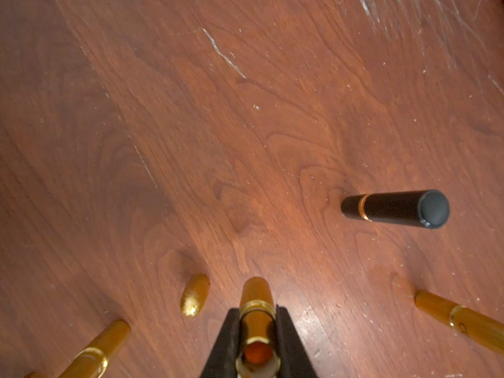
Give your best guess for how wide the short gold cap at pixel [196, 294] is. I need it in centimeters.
1.6 centimetres.

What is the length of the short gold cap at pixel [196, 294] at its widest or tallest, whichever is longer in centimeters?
3.6 centimetres.

